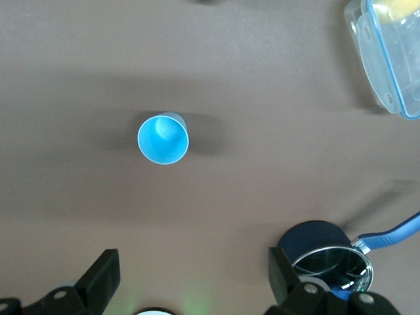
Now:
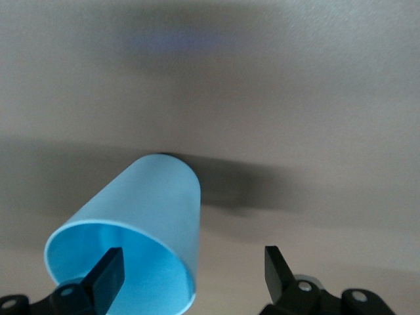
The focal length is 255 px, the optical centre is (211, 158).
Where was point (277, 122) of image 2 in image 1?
[217, 94]
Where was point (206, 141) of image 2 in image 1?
[191, 103]
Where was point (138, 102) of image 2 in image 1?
[164, 88]
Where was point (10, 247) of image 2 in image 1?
[87, 171]
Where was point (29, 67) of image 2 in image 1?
[121, 75]
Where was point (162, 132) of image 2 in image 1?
[173, 100]
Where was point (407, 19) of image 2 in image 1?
[252, 58]
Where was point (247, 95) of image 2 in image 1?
[205, 84]
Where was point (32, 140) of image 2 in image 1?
[115, 107]
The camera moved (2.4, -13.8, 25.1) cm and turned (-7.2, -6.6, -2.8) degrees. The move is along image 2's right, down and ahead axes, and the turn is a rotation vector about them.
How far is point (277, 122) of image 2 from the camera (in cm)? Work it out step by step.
Match in image 1: (217, 94)
Lens distortion: small
Without the rotation = (217, 94) rotated by (7.2, 6.6, 2.8) degrees = (252, 59)
Shift in y = 59 - 122 = -63 px
Pixels from centre = 59 - 158 = -99 px
Depth = (focal length * move down - pixels from centre * move ahead) / shift = (255 * (-13.8) - (-99) * 25.1) / (-63) = (-3519 - (-2484.9)) / (-63) = -1034.1 / (-63) = 16.4 cm
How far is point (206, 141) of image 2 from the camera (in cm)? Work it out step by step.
Match in image 1: (191, 103)
Lens distortion: small
Without the rotation = (191, 103) rotated by (7.2, 6.6, 2.8) degrees = (224, 68)
Shift in y = 68 - 141 = -73 px
Pixels from centre = 68 - 158 = -90 px
Depth = (focal length * move down - pixels from centre * move ahead) / shift = (255 * (-13.8) - (-90) * 25.1) / (-73) = (-3519 - (-2259)) / (-73) = -1260 / (-73) = 17.3 cm
